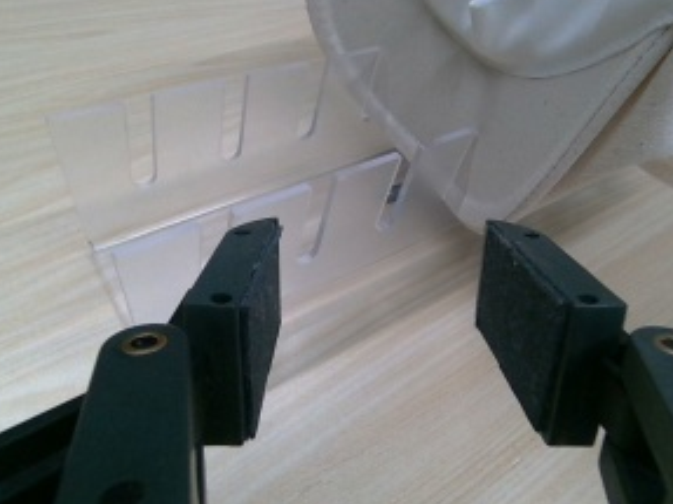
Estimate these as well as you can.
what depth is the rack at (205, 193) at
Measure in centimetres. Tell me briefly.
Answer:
The camera is separated from the rack at (205, 193) by 23.4 centimetres.
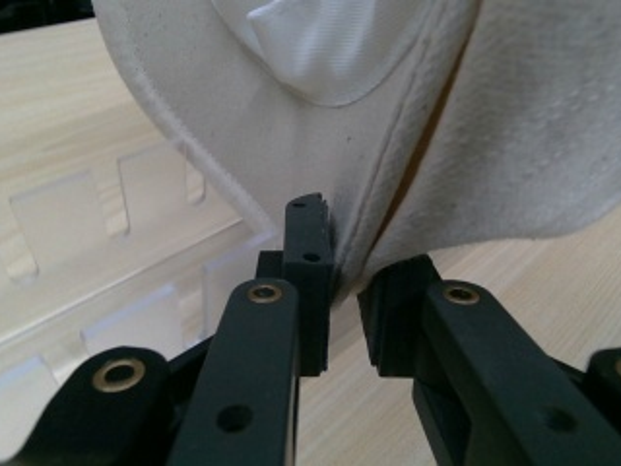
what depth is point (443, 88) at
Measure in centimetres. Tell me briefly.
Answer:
The camera is separated from point (443, 88) by 6.5 centimetres.
